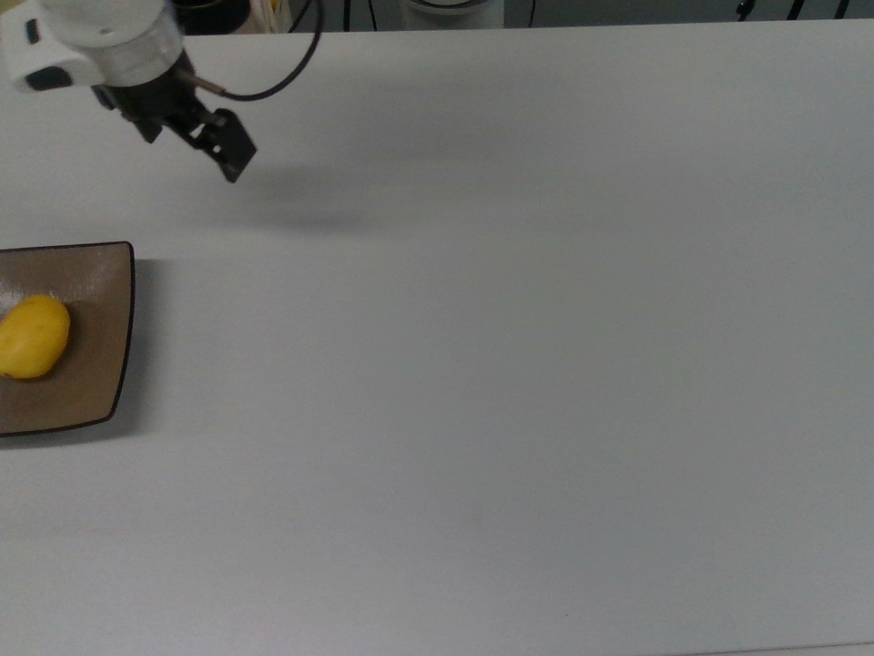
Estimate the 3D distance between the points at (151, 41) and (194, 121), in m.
0.108
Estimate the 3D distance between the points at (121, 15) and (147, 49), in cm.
3.7
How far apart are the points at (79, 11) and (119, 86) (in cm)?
9.3
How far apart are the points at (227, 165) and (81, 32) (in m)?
0.207
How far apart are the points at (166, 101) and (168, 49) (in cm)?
5.6
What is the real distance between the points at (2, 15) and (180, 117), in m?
0.143
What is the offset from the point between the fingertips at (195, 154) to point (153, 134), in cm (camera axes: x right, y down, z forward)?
-4.0, -1.9, -0.2
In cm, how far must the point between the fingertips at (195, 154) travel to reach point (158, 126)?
4.5
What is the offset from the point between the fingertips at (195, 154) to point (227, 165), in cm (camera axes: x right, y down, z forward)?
4.3, 1.7, -3.3
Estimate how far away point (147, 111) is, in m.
0.666
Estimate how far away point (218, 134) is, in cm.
69.5
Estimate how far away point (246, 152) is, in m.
0.743
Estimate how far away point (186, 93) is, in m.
0.676
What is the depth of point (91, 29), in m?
0.566
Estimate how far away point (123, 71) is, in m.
0.608
